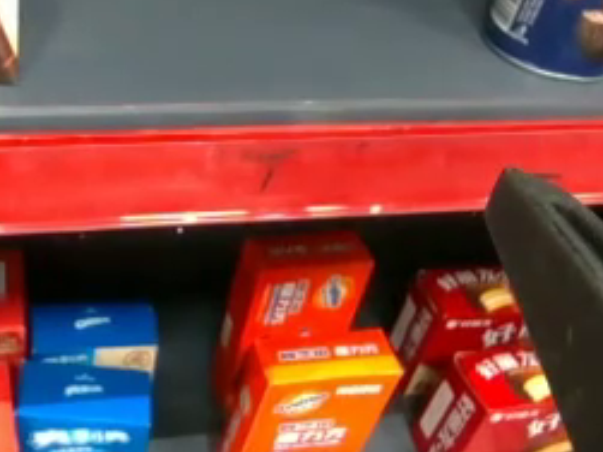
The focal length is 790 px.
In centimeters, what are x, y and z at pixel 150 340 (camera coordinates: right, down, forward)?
(-11.3, 8.6, 58.1)

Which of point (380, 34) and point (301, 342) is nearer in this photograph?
point (380, 34)

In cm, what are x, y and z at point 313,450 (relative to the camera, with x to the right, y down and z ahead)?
(0.7, 17.7, 63.5)

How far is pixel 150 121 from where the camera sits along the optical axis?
0.317 meters

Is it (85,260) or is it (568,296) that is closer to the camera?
(568,296)

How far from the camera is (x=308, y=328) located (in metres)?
0.643

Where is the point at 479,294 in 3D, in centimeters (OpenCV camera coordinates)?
(14.8, 6.0, 73.4)

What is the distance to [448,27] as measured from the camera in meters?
0.437

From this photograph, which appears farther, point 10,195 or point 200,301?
point 200,301

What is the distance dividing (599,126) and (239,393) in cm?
33.5

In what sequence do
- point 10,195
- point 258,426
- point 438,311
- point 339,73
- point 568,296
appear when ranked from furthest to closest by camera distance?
point 438,311 > point 258,426 > point 339,73 > point 10,195 > point 568,296

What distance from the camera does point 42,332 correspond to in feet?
1.860

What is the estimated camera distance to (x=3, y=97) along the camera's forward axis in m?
0.299

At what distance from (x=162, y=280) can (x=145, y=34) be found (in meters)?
0.465

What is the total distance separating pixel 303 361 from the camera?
0.581m

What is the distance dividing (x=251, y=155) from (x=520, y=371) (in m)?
0.445

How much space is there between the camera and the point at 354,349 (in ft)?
1.971

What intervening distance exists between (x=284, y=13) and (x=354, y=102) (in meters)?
0.080

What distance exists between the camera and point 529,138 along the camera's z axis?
38.8 centimetres

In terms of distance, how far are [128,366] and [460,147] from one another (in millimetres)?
313

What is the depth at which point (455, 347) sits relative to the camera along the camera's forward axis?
0.733 meters

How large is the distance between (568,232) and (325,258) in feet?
1.637

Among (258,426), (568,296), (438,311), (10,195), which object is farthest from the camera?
(438,311)
